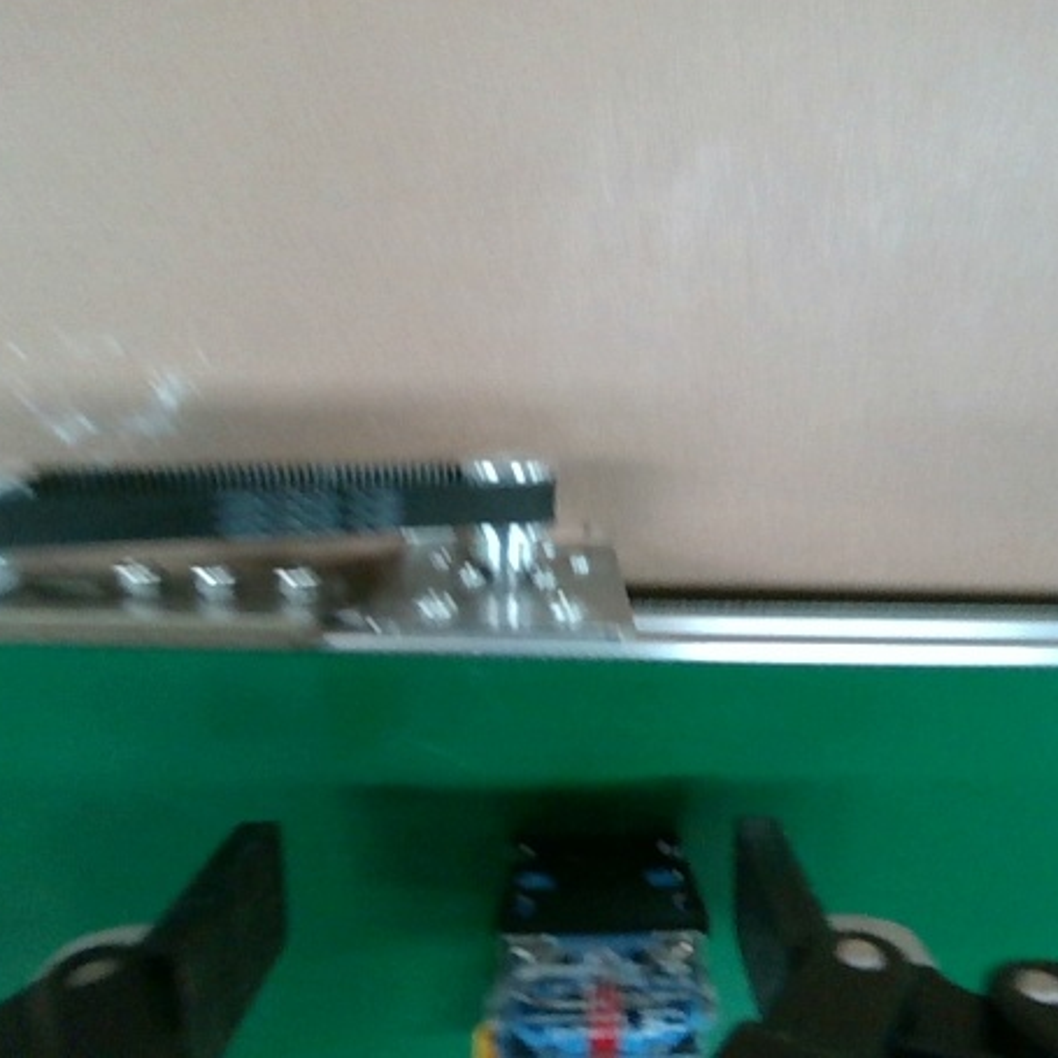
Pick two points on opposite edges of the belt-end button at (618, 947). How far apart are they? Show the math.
Physical size ~ 3.5 cm
Edge pixels: (501, 947), (703, 947)
Apparent size = 703 - 501 = 202 px
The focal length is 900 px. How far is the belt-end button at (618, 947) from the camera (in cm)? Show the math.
Depth = focal length * physical size / apparent size = 900 * 3.5 / 202 = 15.6 cm
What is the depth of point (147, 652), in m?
0.159
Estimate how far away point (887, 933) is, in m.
0.172
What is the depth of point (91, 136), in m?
0.202
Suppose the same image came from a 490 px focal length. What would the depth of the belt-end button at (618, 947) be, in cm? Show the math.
Depth = focal length * physical size / apparent size = 490 * 3.5 / 202 = 8.5 cm
